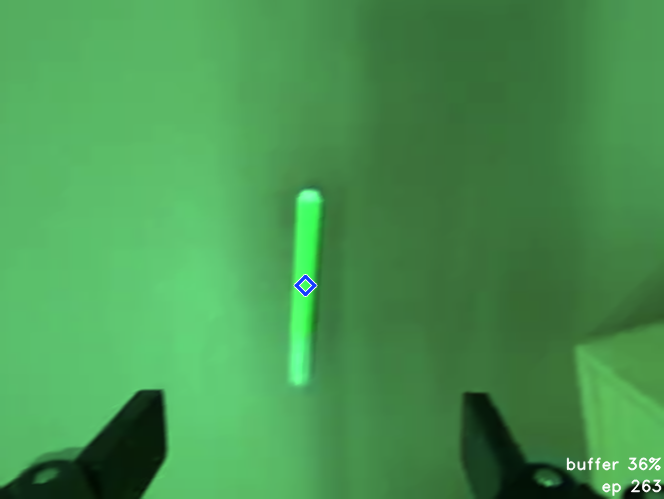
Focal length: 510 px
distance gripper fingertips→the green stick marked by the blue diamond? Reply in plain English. Something like 7.3 inches.
